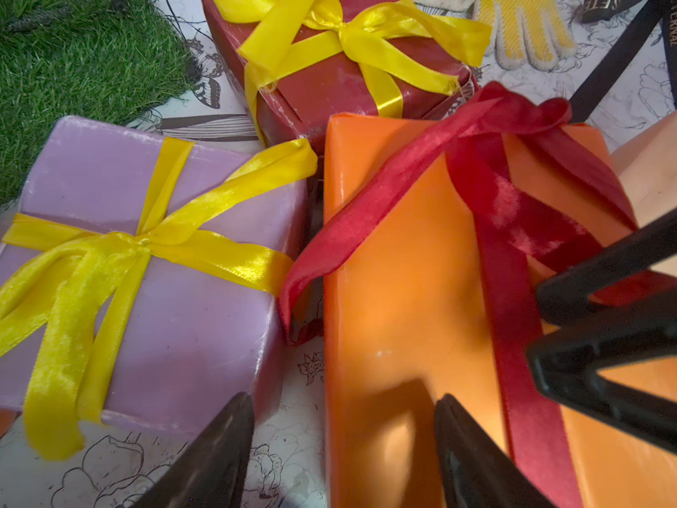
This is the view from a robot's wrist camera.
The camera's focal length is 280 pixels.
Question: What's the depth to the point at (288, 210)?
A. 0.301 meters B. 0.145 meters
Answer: B

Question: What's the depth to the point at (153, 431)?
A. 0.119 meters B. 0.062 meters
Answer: A

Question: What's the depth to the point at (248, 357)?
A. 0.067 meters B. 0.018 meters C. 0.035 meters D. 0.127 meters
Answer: D

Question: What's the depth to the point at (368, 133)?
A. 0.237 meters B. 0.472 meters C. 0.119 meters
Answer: C

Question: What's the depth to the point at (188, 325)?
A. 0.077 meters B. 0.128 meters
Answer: B

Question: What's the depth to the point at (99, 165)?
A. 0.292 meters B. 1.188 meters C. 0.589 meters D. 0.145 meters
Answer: D

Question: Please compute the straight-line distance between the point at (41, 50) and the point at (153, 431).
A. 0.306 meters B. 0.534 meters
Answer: A

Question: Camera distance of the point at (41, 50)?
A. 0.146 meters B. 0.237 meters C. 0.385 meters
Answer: B

